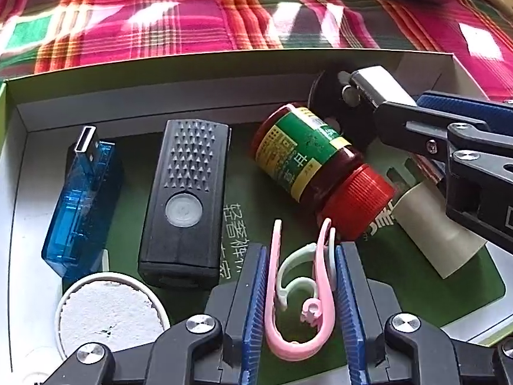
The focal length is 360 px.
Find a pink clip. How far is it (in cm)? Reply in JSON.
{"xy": [299, 308], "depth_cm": 11.7}
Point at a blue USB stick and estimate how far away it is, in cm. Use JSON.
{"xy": [84, 202], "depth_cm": 11.3}
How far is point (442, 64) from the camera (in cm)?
20.2
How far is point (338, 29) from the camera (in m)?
0.258
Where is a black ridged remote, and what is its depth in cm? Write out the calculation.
Position in the image: (187, 196)
Edge pixels: (148, 200), (223, 206)
Span in the image = sqrt((223 - 148)^2 + (206 - 200)^2) = 75 px
Actual span ≈ 2.6 cm
Distance = focal length * actual span / span in the image = 360 * 2.6 / 75 = 12.5 cm
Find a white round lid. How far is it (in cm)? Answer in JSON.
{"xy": [110, 314], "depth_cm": 8.1}
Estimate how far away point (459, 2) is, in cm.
37.5
